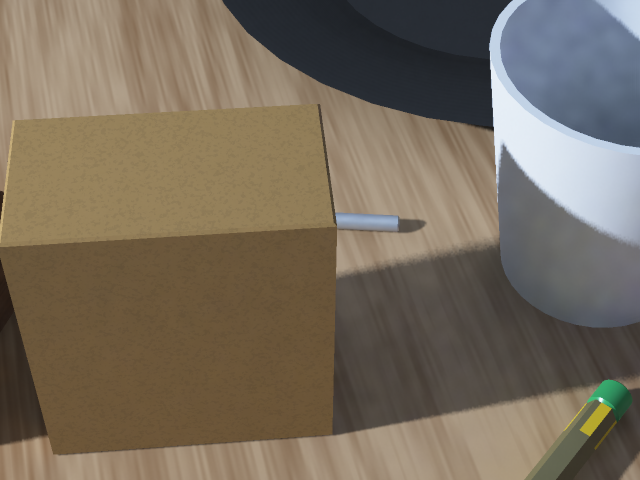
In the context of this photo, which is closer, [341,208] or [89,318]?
[89,318]

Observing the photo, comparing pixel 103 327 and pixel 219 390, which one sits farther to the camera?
pixel 219 390

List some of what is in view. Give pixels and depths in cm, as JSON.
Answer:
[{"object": "box", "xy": [174, 275], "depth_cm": 31.2}]

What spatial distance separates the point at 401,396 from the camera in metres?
0.381

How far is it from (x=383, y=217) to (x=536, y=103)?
0.065 m

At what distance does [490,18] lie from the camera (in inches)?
19.98

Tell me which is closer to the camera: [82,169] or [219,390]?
[82,169]

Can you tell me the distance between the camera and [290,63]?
18.51 inches

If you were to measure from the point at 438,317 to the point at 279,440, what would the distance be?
70 mm

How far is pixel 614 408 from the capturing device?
367mm

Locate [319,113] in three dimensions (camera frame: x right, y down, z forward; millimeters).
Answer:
(0, -34, 333)

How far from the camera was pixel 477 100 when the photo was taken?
18.06 inches

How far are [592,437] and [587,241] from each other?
0.057 metres

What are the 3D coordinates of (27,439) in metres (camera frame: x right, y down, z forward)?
(-0.088, 0.060, 0.369)

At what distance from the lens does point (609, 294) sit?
38.4 cm

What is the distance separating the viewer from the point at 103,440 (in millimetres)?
362

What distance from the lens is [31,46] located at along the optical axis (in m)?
0.499

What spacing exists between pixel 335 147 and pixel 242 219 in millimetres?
158
